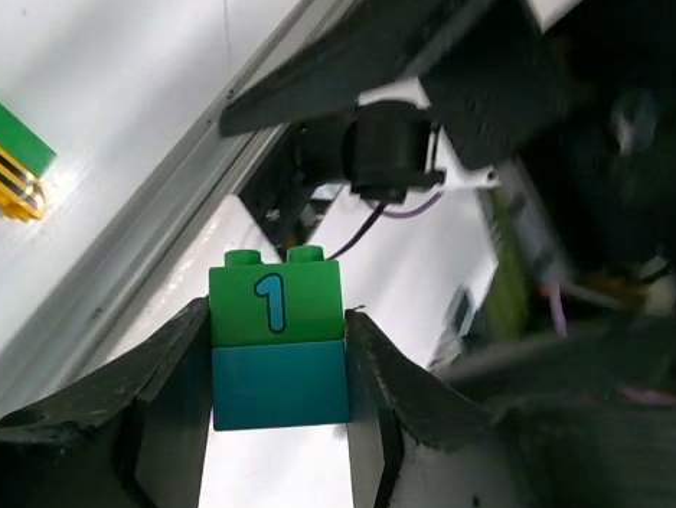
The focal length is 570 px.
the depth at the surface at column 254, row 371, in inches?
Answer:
5.2
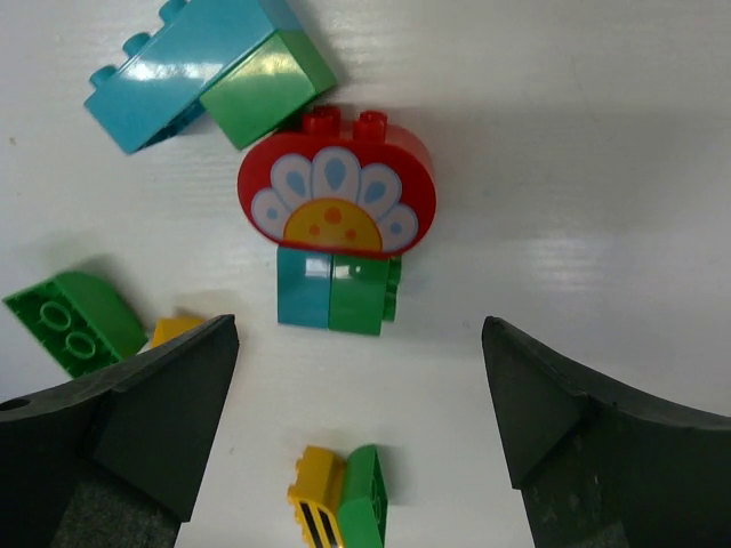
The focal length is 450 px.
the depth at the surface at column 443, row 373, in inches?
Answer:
8.2
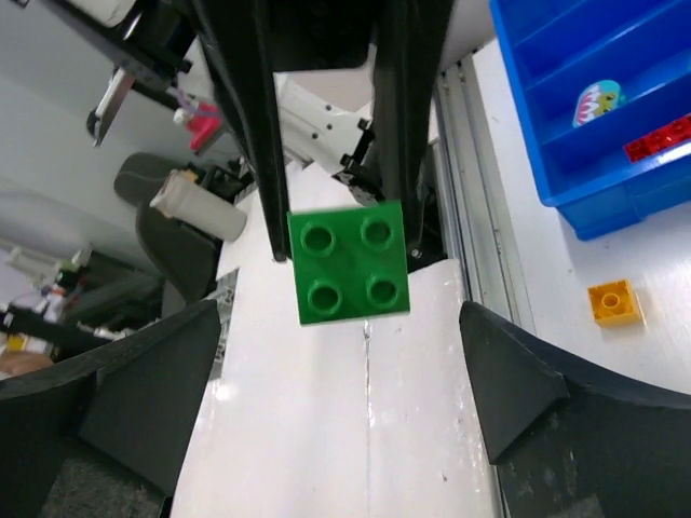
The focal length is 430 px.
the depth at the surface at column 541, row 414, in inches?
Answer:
3.3
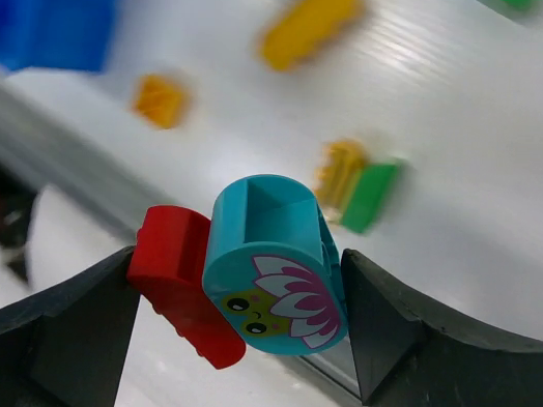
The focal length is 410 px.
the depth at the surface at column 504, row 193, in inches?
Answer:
9.5
